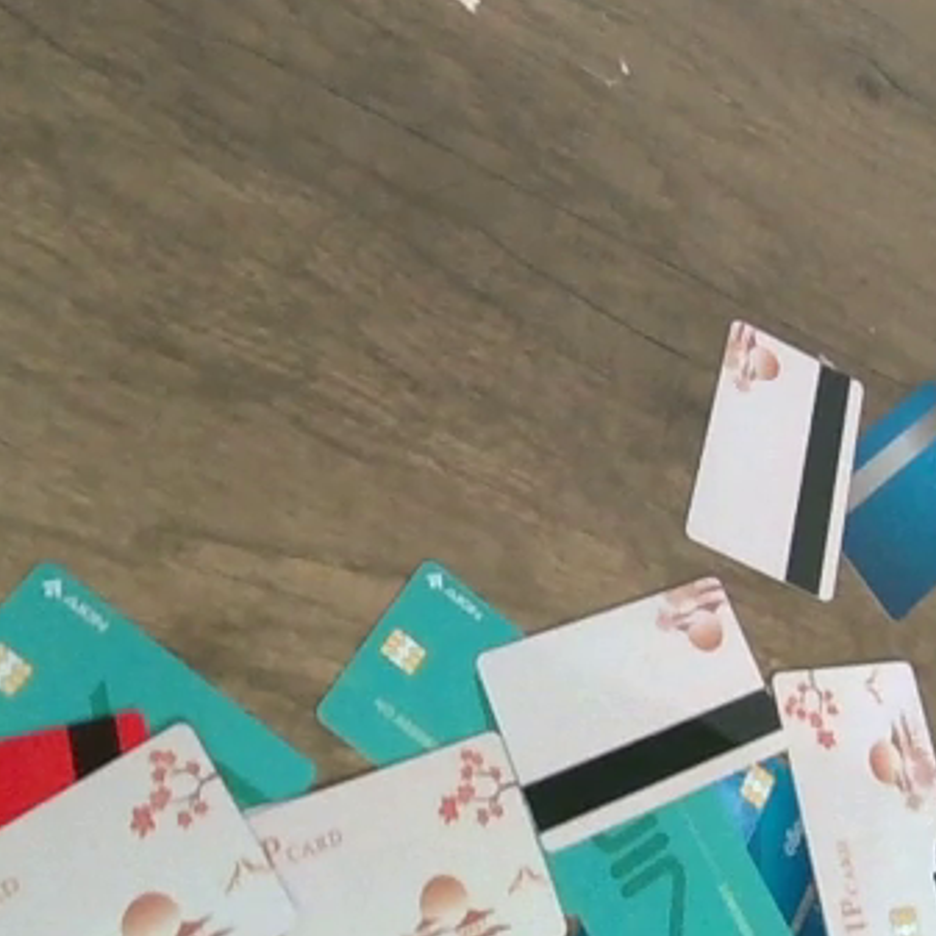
Input: Counting objects from the left edge of the photo, would the white VIP card at [776, 459] be counted before the teal card at [406, 701]?
Output: no
Input: Sweeping across the picture rightward, which of the teal card at [406, 701] or the white VIP card at [776, 459] gets touched last?
Output: the white VIP card
